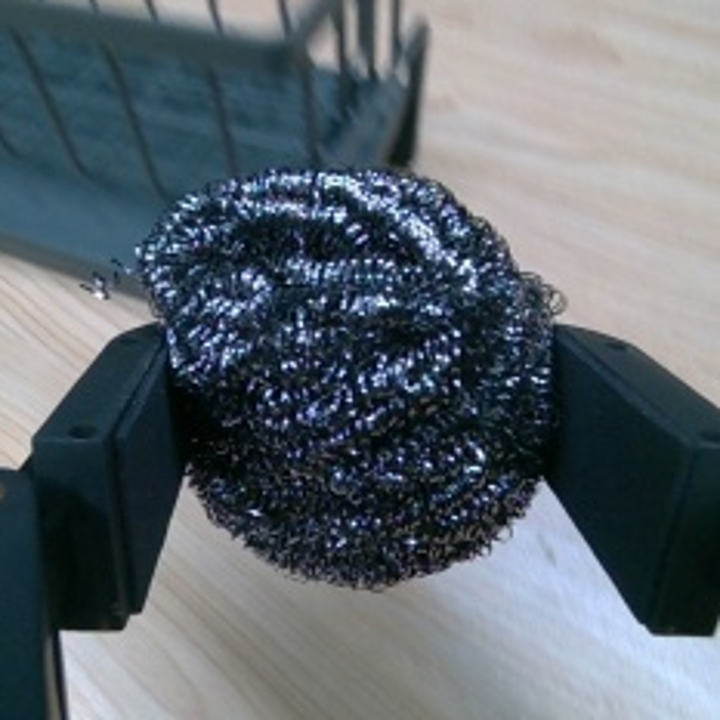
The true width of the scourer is 5.2 cm.
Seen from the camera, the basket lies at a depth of 24.8 cm.
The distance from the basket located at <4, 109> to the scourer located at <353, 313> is 21.8 cm.
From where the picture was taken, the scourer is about 8.7 cm away.
